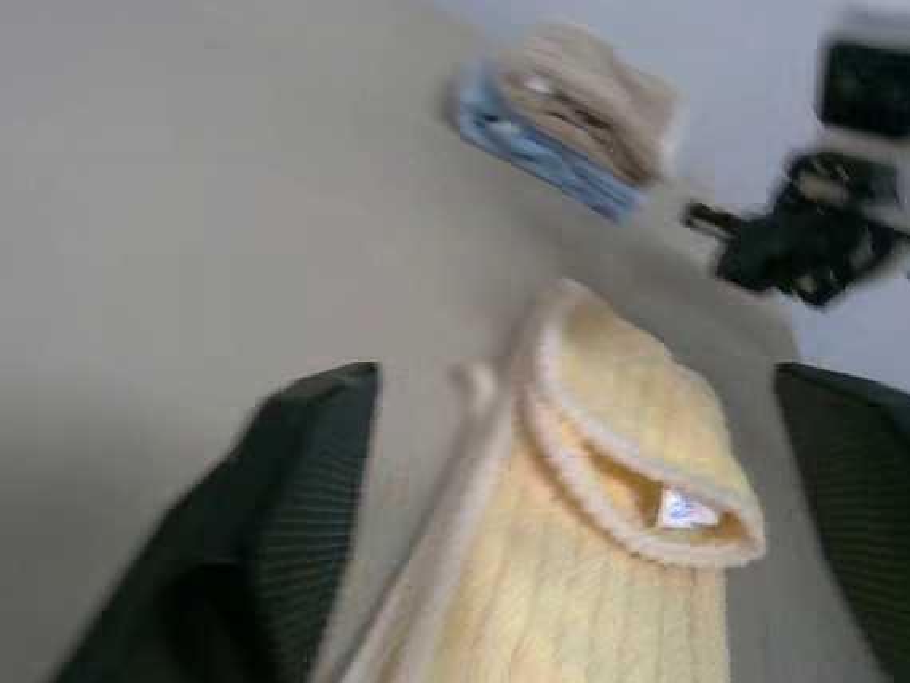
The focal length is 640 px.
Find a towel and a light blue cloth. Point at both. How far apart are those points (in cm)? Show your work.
Towel: pixel (565, 78), depth ≈ 44.8 cm
Light blue cloth: pixel (487, 123), depth ≈ 47.6 cm
Gap in the image plane ≈ 6.1 cm
Depth gap = 47.6 − 44.8 = 2.8 cm
Distance = √(gap in the image plane² + depth gap²) = √(6.1² + 2.8²) = 6.7 cm
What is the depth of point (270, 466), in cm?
6.7
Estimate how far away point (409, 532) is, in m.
0.205
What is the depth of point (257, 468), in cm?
6.7
